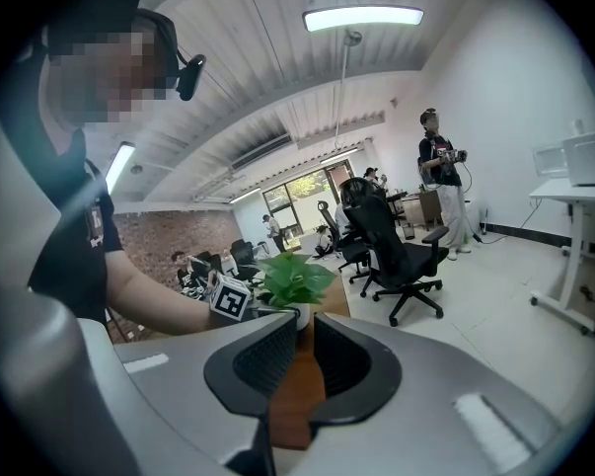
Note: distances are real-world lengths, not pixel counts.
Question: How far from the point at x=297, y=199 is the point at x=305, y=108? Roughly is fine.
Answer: Best guess: 3.1 metres.

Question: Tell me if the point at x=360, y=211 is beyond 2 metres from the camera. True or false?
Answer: False.

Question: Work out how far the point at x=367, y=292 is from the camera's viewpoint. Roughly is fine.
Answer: 1.5 metres or so.

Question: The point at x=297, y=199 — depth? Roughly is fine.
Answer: It's 5.1 metres away.

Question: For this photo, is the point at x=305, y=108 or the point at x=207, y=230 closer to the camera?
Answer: The point at x=305, y=108, it seems.

